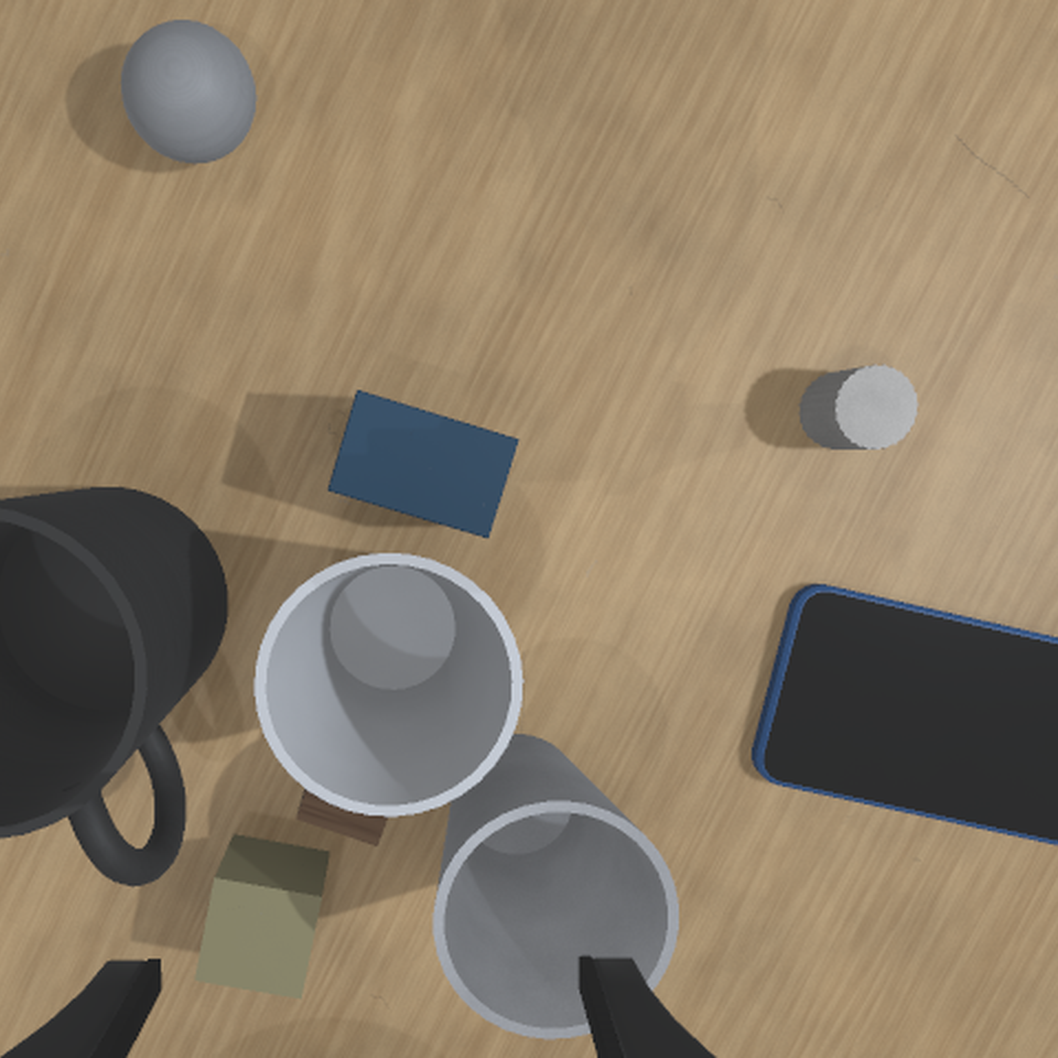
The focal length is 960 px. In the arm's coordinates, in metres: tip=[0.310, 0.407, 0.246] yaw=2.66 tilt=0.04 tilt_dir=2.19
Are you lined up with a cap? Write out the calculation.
Cap: at (858, 408)
Going straight down, the gripper lands at: (389, 663)
Offset right in the image ≈ 0.155 m
Offset up in the image ≈ 0.090 m
Image right, in the arm's axes = (cos(yaw), sin(yaw)) = (cos(2.66), sin(2.66)) = (-0.886, 0.463)
Image up, in the arm's axes = (-sin(yaw), cos(yaw)) = (-0.463, -0.886)
Move = offset right * image right + offset up * image up = 0.155 * (-0.886, 0.463) + 0.090 * (-0.463, -0.886) = (-0.179, -0.008) m
Target = tip + move = (0.310, 0.407) + (-0.179, -0.008) = (0.131, 0.399) m
Distance to move = sqrt((-0.179)^2 + (-0.008)^2) = 0.179 m
Lined up (within 0.02 m)? 0.179 >= 0.02, so no
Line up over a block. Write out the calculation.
Block: at (422, 463)
Going straight down, the gripper lands at: (389, 663)
Offset right in the image ≈ 0.011 m
Offset up in the image ≈ 0.072 m
Image right, in the arm's axes = (cos(yaw), sin(yaw)) = (cos(2.66), sin(2.66)) = (-0.886, 0.463)
Image up, in the arm's axes = (-sin(yaw), cos(yaw)) = (-0.463, -0.886)
Move = offset right * image right + offset up * image up = 0.011 * (-0.886, 0.463) + 0.072 * (-0.463, -0.886) = (-0.043, -0.059) m
Target = tip + move = (0.310, 0.407) + (-0.043, -0.059) = (0.267, 0.348) m
Distance to move = sqrt((-0.043)^2 + (-0.059)^2) = 0.073 m
Lined up to begin with (within 0.02 m)? 0.073 >= 0.02, so no
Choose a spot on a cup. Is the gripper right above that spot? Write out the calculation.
Cup: at (389, 684)
Going straight down, the gripper lands at: (389, 663)
Offset right in the image ≈ -0.001 m
Offset up in the image ≈ -0.007 m
Image right, in the arm's axes = (cos(yaw), sin(yaw)) = (cos(2.66), sin(2.66)) = (-0.886, 0.463)
Image up, in the arm's axes = (-sin(yaw), cos(yaw)) = (-0.463, -0.886)
Move = offset right * image right + offset up * image up = -0.001 * (-0.886, 0.463) + (-0.007) * (-0.463, -0.886) = (0.004, 0.006) m
Target = tip + move = (0.310, 0.407) + (0.004, 0.006) = (0.314, 0.413) m
Distance to move = sqrt(0.004^2 + 0.006^2) = 0.007 m
Lined up (within 0.02 m)? 0.007 < 0.02, so yes
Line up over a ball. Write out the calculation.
Ball: at (188, 91)
Going straight down, the gripper lands at: (389, 663)
Offset right in the image ≈ -0.059 m
Offset up in the image ≈ 0.184 m
Image right, in the arm's axes = (cos(yaw), sin(yaw)) = (cos(2.66), sin(2.66)) = (-0.886, 0.463)
Image up, in the arm's axes = (-sin(yaw), cos(yaw)) = (-0.463, -0.886)
Move = offset right * image right + offset up * image up = -0.059 * (-0.886, 0.463) + 0.184 * (-0.463, -0.886) = (-0.033, -0.190) m
Target = tip + move = (0.310, 0.407) + (-0.033, -0.190) = (0.277, 0.217) m
Distance to move = sqrt((-0.033)^2 + (-0.190)^2) = 0.193 m
Lined up to begin with (within 0.02 m)? 0.193 >= 0.02, so no
